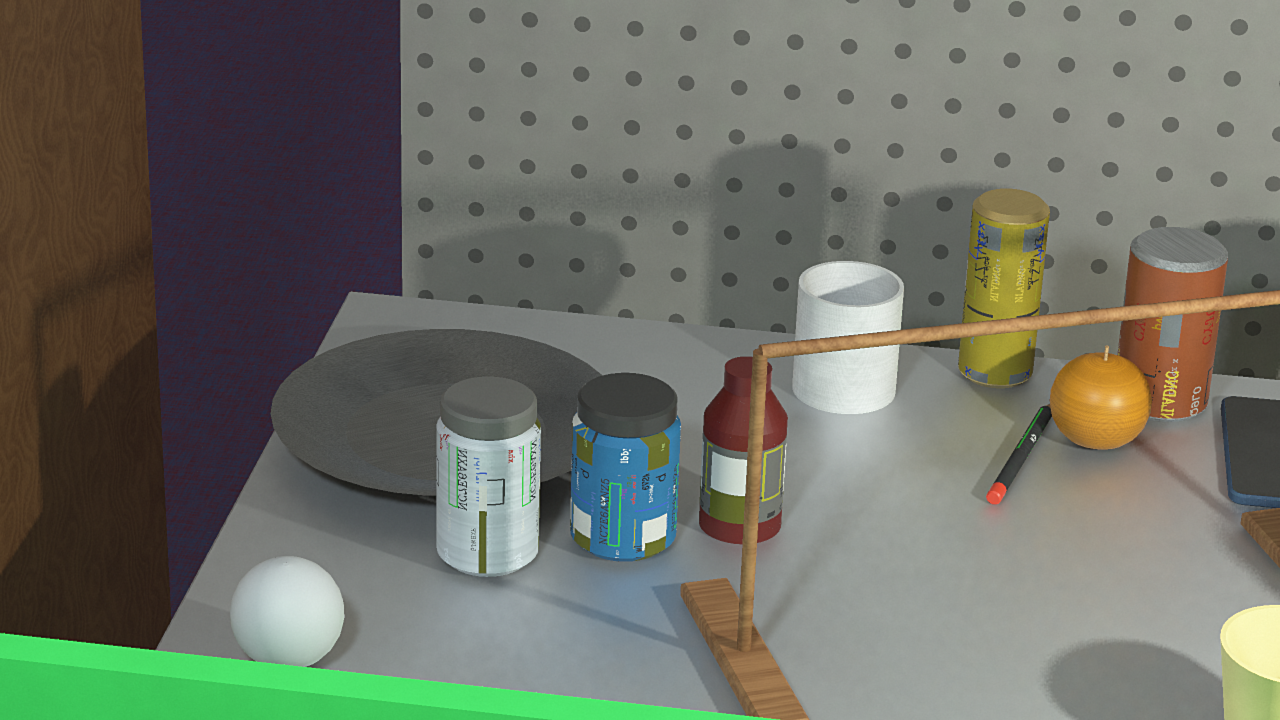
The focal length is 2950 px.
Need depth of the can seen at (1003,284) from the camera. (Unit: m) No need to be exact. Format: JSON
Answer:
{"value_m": 2.0}
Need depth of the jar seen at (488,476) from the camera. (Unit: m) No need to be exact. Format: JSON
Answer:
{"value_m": 1.8}
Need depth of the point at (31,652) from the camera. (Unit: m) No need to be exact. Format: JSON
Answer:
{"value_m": 1.4}
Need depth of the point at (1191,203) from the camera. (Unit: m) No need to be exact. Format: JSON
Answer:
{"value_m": 2.3}
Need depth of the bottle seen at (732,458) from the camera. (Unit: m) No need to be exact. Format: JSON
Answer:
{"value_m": 1.9}
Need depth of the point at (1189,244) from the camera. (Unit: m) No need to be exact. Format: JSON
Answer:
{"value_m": 2.0}
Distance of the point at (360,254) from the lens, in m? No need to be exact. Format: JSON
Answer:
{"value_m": 4.1}
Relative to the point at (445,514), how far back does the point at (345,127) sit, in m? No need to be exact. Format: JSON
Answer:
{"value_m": 2.7}
